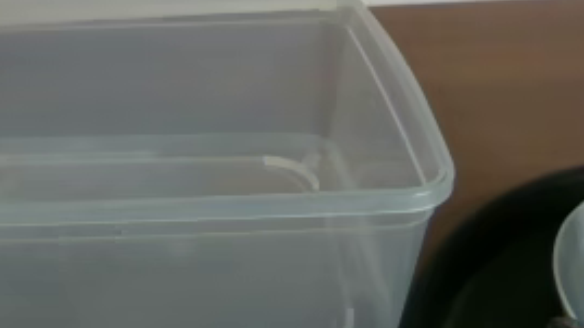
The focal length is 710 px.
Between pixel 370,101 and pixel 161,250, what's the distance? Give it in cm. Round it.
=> 14 centimetres.
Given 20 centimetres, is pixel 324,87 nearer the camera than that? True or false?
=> False.
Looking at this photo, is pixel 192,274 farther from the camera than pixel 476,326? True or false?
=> False.
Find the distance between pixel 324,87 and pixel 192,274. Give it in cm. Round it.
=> 18 centimetres.
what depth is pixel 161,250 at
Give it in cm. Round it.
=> 24 centimetres.
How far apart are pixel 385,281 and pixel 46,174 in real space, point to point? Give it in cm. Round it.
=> 23 centimetres.
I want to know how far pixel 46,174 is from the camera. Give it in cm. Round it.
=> 40 centimetres.
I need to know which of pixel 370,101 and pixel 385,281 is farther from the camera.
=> Pixel 370,101.
